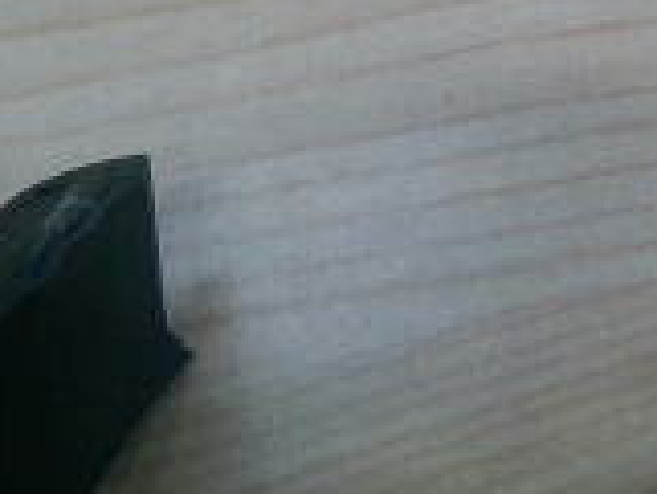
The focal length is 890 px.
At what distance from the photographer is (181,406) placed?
0.339 feet

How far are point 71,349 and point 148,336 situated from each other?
0.044 feet

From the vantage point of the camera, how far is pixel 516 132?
4.34 inches

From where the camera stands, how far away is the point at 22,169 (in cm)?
11.7

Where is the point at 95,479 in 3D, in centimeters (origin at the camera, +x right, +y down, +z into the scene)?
(-1.9, 2.0, 8.1)

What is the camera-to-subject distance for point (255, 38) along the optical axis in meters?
0.121

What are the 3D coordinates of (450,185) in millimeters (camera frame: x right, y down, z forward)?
(15, -8, 109)

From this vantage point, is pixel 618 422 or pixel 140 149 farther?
pixel 140 149

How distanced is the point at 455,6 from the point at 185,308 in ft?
0.175

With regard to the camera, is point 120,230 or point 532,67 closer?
point 120,230

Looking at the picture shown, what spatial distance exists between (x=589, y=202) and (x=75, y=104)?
6.8 cm

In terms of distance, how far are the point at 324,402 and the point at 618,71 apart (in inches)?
2.22

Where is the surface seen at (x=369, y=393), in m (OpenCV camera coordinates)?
(0.005, 0.016, 0.101)

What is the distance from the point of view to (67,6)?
127 millimetres

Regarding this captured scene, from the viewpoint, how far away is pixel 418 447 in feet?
0.321

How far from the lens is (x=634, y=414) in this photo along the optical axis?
0.095 metres

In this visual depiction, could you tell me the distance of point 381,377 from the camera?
101 mm

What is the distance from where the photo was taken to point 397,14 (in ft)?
0.392

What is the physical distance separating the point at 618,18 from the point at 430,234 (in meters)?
0.041

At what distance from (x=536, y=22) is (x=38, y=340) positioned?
0.250ft
